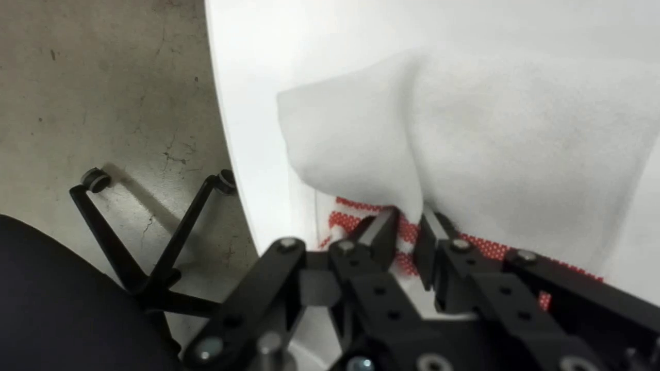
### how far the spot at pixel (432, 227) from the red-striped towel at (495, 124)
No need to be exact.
Around 0.05 m

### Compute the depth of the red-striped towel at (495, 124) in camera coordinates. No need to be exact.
Around 0.15 m

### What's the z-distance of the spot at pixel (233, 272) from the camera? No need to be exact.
Around 1.09 m

